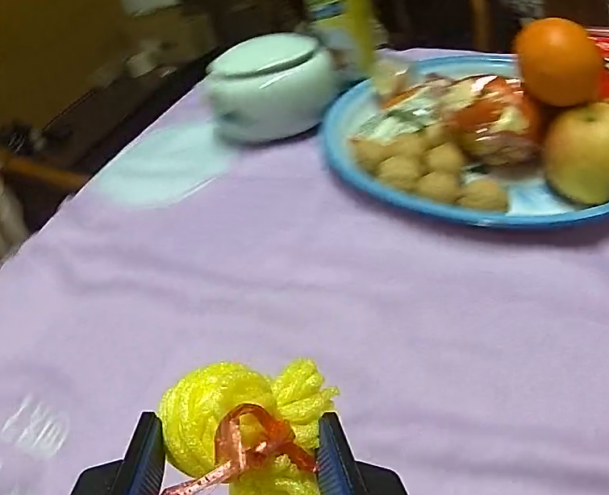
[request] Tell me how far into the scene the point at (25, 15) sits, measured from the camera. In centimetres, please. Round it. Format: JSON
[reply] {"estimate_cm": 170}
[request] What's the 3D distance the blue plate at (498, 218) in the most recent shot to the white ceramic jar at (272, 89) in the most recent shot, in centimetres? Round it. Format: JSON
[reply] {"estimate_cm": 25}
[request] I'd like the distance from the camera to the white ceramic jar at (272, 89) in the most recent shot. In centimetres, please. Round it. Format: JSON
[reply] {"estimate_cm": 46}
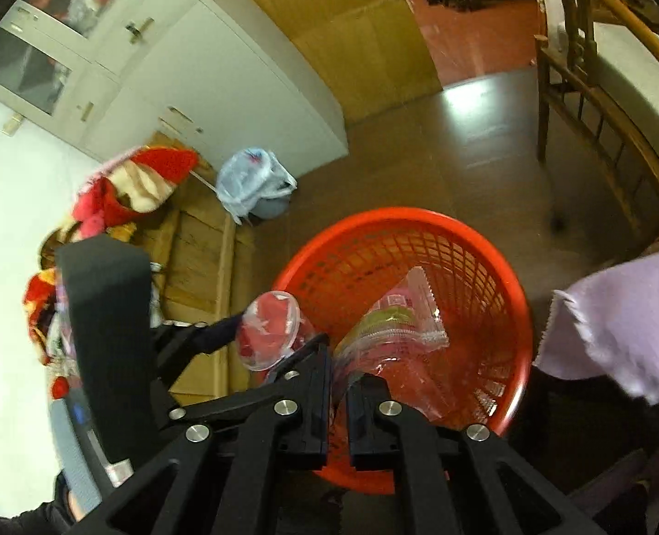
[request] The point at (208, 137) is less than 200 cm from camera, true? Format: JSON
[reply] {"estimate": true}
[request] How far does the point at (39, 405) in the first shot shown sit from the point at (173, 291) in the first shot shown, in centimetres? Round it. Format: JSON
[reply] {"estimate_cm": 13}
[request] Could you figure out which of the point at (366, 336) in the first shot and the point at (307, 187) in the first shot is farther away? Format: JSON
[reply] {"estimate": "point at (307, 187) in the first shot"}
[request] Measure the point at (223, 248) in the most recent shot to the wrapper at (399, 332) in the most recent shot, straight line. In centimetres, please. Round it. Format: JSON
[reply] {"estimate_cm": 96}
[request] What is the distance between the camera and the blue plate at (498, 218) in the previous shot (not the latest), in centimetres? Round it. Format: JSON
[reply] {"estimate_cm": 31}
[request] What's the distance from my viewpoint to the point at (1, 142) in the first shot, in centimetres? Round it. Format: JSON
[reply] {"estimate_cm": 160}
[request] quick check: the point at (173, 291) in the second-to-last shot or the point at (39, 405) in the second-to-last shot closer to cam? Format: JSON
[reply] {"estimate": "point at (39, 405) in the second-to-last shot"}
